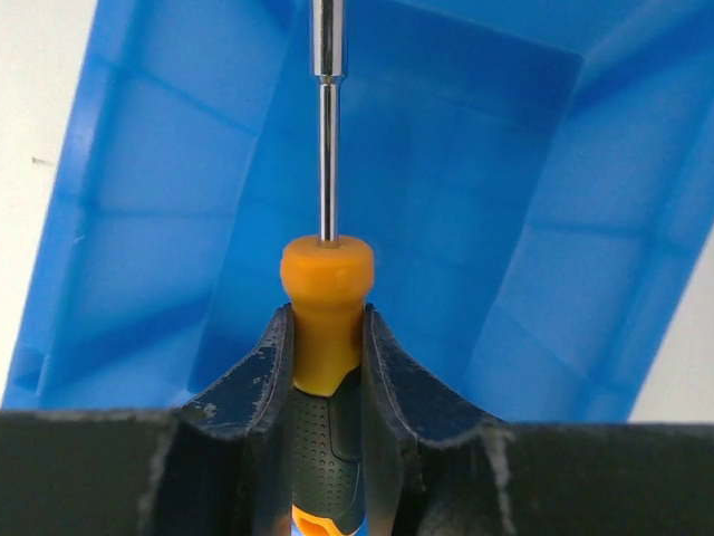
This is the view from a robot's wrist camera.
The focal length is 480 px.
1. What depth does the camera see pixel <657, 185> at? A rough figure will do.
12 centimeters
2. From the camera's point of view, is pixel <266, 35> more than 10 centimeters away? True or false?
true
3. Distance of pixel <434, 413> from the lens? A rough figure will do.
8 centimeters
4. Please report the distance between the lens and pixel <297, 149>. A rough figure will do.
22 centimeters
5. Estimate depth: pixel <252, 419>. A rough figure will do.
7 centimeters
